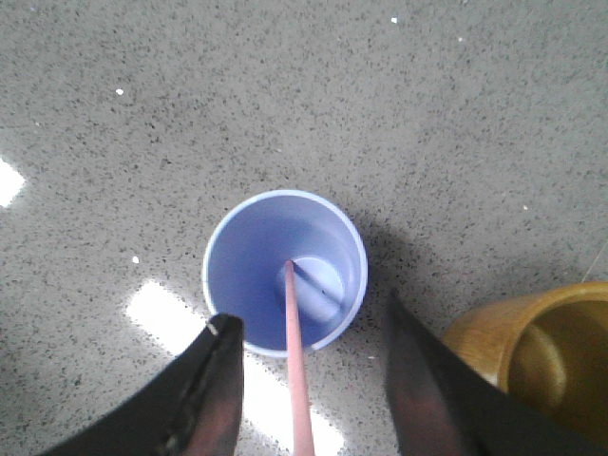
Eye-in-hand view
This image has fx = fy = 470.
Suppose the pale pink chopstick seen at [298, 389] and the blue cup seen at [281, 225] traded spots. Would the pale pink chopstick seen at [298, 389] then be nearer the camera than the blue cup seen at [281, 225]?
no

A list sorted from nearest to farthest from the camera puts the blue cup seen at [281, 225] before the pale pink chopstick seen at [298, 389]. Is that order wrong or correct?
wrong

